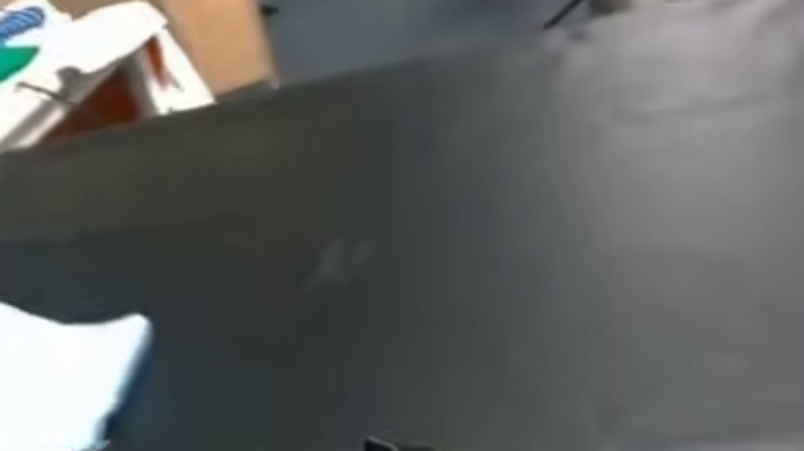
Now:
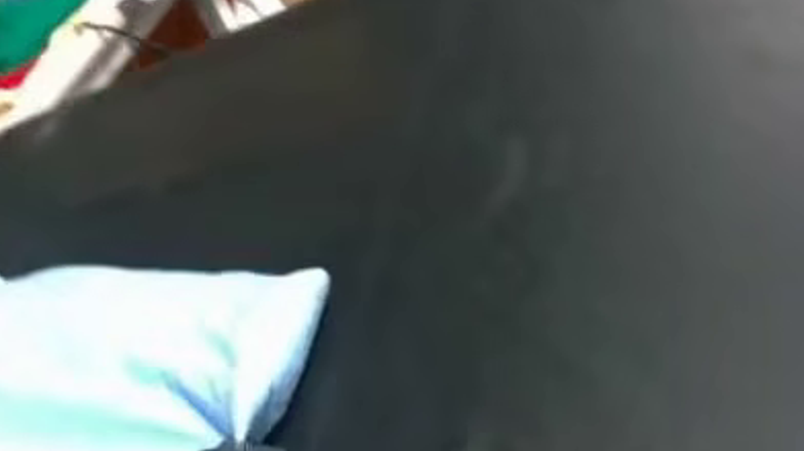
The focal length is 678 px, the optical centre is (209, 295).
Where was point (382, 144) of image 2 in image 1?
[245, 229]
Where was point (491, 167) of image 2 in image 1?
[314, 257]
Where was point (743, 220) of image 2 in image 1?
[451, 312]
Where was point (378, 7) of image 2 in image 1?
[265, 121]
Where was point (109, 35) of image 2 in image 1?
[46, 98]
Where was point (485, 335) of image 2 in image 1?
[283, 373]
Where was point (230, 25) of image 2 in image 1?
[160, 105]
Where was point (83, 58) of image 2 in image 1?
[19, 115]
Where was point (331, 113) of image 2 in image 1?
[213, 199]
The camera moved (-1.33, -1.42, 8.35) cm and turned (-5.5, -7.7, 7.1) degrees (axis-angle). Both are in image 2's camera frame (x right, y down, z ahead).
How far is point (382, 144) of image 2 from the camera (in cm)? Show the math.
In image 1: (245, 229)
Lens distortion: small
Corrected for the turn = (245, 229) rotated by (5.5, 7.7, -7.1) degrees = (326, 151)
Disparity in x = 326 − 382 = -56 px
Pixels from centre = 326 − 209 = 117 px
Depth = (focal length × move right − pixels from centre × move ahead) ÷ disparity = (678 × (-1.33) − 117 × 8.35) ÷ (-56) = (-901.74 − 976.95) ÷ (-56) = -1878.69 ÷ (-56) = 33.5 cm
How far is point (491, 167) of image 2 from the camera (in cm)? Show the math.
In image 1: (314, 257)
Lens distortion: small
Corrected for the turn = (314, 257) rotated by (5.5, 7.7, -7.1) degrees = (401, 170)
Disparity in x = 401 − 491 = -90 px
Pixels from centre = 401 − 209 = 192 px
Depth = (focal length × move right − pixels from centre × move ahead) ÷ disparity = (678 × (-1.33) − 192 × 8.35) ÷ (-90) = (-901.74 − 1603.2) ÷ (-90) = -2504.94 ÷ (-90) = 27.8 cm
